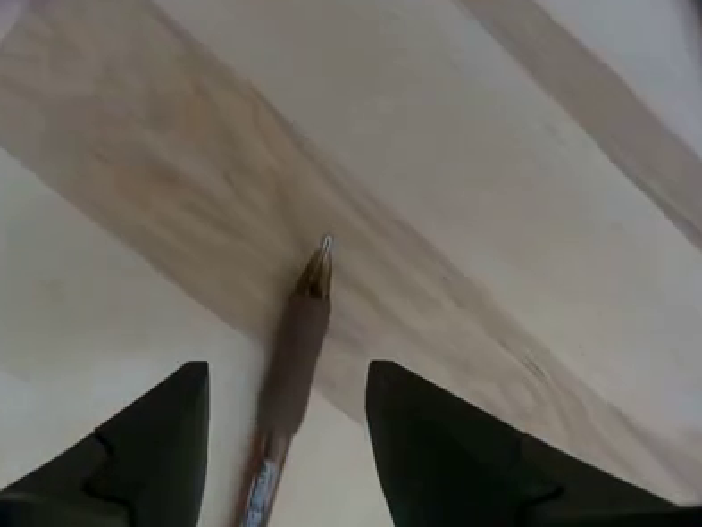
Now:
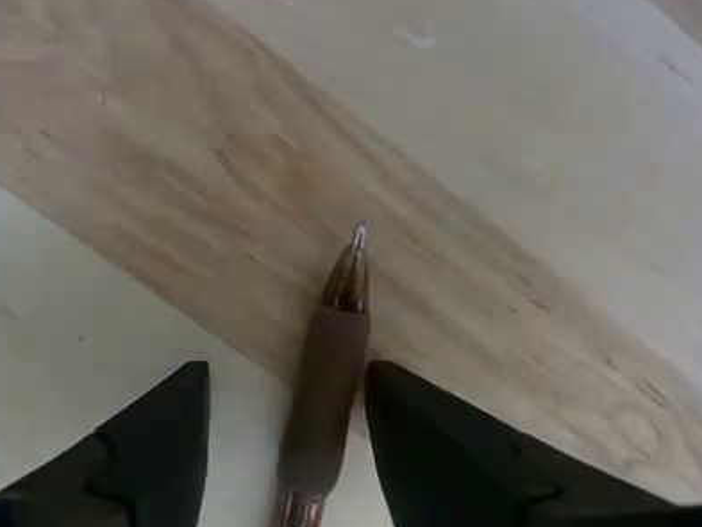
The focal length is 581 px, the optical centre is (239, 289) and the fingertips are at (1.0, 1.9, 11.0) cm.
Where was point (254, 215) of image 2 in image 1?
[248, 222]
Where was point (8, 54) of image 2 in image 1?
[67, 90]
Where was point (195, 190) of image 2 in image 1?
[205, 201]
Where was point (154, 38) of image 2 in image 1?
[183, 86]
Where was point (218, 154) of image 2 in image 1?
[225, 176]
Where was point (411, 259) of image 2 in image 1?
[361, 260]
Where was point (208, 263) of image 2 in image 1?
[210, 255]
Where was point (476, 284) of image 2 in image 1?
[409, 281]
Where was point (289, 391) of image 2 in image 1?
[267, 353]
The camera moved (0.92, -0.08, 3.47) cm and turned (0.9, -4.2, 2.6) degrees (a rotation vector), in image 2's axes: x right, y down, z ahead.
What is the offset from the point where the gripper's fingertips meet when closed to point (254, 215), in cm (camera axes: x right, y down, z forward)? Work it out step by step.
Same point in image 1: (248, 222)
Lens distortion: small
With the camera's turn undone = (248, 222) rotated by (-0.9, 4.2, -2.6) degrees = (288, 230)
Shift in x = 288 − 254 = 34 px
Pixels from centre = 288 − 239 = 49 px
Depth = (focal length × move right − pixels from centre × move ahead) / shift = (581 × 0.92 − 49 × 3.47) / 34 = (534.52 − 170.03) / 34 = 364.49 / 34 = 10.7 cm
Right of the camera = (x − centre x) × depth / focal length = (254 − 239) × 10.7 / 581 = 0.3 cm
Down from the camera = (y − centre y) × depth / focal length = (215 − 289) × 10.7 / 581 = -1.4 cm
From the fingertips = (right, down, depth) − fingertips = (0.3, -1.4, 10.7) − (1.0, 1.9, 11.0) = (-0.7, -3.3, -0.3) cm
Would closing now pinch that exact spot? no
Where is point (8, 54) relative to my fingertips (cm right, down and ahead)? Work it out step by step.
Same point in image 1: (67, 90)
Lens distortion: small
With the camera's turn undone = (67, 90) rotated by (-0.9, 4.2, -2.6) degrees = (105, 111)
Shift in x = 105 − 8 = 97 px
Pixels from centre = 105 − 239 = -134 px
Depth = (focal length × move right − pixels from centre × move ahead) / shift = (581 × 0.92 − (-134) × 3.47) / 97 = (534.52 − (-464.98)) / 97 = 999.5 / 97 = 10.3 cm
Right of the camera = (x − centre x) × depth / focal length = (8 − 239) × 10.3 / 581 = -4.1 cm
Down from the camera = (y − centre y) × depth / focal length = (54 − 289) × 10.3 / 581 = -4.2 cm
From the fingertips = (right, down, depth) − fingertips = (-4.1, -4.2, 10.3) − (1.0, 1.9, 11.0) = (-5.1, -6.1, -0.7) cm
Would closing now pinch that exact spot? no
